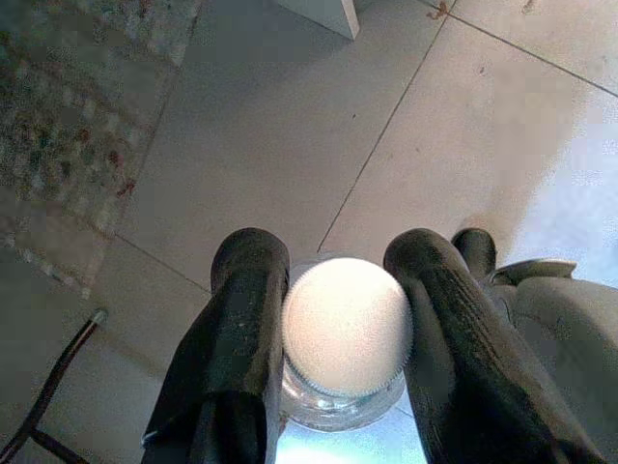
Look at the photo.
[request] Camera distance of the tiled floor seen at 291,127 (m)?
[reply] Estimated at 0.651 m.
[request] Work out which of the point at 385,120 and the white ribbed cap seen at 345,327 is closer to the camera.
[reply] It's the white ribbed cap seen at 345,327.
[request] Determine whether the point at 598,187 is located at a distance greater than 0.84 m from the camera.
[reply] no
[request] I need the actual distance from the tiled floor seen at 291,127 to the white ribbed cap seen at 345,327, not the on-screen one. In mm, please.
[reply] About 604 mm, straight-line.
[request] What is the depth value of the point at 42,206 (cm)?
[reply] 78.0 cm or so.
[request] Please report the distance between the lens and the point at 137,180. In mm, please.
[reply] 731 mm, roughly.
